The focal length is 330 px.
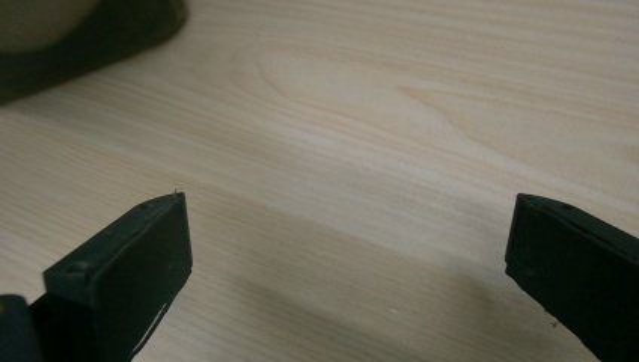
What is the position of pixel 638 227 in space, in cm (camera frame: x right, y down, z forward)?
(10.9, 1.5, 11.1)

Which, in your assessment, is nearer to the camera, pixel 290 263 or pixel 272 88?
pixel 290 263

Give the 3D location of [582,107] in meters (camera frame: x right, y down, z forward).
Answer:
(0.108, -0.030, 0.133)

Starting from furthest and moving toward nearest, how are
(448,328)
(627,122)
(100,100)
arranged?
(100,100) > (627,122) > (448,328)

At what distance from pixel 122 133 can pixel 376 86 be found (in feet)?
0.381

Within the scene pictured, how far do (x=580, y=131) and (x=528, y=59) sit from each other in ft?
0.131

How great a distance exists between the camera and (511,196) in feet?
0.393

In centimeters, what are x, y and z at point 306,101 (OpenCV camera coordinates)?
(-0.5, -3.6, 14.6)

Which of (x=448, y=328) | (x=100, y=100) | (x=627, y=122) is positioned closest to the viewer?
(x=448, y=328)

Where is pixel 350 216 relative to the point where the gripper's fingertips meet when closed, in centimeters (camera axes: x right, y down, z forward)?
(0.3, 0.5, 0.9)

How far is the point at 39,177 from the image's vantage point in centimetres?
14.1

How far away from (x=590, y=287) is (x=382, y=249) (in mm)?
59

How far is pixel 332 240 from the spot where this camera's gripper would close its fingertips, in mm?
15

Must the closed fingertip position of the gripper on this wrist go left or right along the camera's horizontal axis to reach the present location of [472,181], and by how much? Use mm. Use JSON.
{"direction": "right", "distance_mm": 49}

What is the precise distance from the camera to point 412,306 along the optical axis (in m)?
0.106

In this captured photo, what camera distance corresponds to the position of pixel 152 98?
0.508 feet

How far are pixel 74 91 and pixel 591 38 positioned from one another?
0.246 m

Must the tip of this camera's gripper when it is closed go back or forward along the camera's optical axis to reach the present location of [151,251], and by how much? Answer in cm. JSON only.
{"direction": "back", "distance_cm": 4.3}

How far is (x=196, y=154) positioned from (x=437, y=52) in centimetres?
11.8

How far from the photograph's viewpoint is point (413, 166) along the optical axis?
0.420ft

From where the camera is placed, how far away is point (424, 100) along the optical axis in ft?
0.462

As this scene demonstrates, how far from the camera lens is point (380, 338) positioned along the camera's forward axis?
0.338 ft

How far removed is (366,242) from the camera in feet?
0.383

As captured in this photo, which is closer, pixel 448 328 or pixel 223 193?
pixel 448 328

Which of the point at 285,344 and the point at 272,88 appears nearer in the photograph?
the point at 285,344

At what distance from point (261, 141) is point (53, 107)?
0.108m

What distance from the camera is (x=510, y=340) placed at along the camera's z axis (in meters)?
0.100
